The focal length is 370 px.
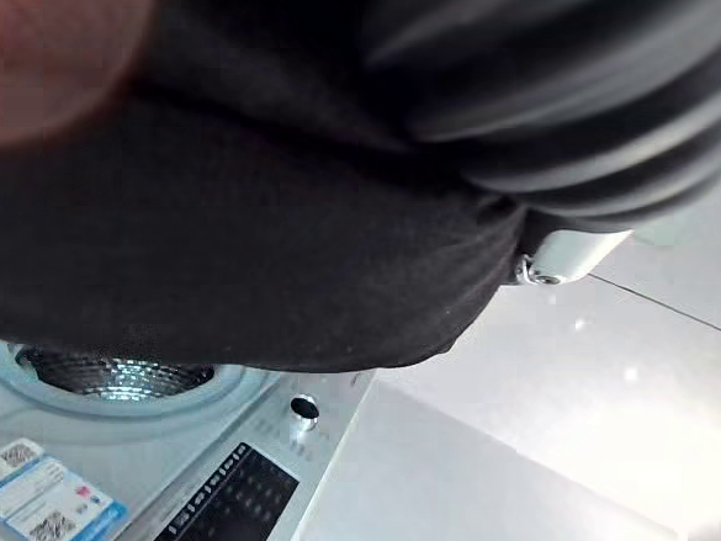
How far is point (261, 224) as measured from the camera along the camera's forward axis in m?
0.06

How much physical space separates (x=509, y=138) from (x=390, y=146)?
22 mm

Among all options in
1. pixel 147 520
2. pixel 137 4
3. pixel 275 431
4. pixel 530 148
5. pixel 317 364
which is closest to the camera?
pixel 137 4

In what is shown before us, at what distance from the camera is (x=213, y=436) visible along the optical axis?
465 millimetres

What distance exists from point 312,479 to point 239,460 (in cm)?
9.3

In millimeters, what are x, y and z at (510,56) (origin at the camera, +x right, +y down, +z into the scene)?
(20, -28, 49)

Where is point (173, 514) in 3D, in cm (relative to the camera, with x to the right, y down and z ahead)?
(-18.5, 24.2, 36.9)

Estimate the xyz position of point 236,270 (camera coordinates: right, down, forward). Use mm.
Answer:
(-22, 0, 66)

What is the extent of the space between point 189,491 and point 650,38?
0.49 meters

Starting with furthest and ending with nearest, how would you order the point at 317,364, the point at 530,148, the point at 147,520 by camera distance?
the point at 147,520 > the point at 317,364 > the point at 530,148

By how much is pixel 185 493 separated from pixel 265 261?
43.4cm

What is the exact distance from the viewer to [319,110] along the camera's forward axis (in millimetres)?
55

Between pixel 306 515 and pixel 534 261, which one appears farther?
pixel 306 515

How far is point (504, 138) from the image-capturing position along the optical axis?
0.06 meters

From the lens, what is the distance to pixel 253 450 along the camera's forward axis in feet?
1.54

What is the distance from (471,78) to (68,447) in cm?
51.2

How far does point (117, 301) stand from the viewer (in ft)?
0.20

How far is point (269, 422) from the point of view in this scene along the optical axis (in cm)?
51.4

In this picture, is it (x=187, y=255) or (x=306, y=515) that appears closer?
(x=187, y=255)

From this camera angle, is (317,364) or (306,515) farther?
(306,515)

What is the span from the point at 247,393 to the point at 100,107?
1.812 feet

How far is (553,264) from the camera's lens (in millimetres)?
94

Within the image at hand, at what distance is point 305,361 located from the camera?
0.298 feet
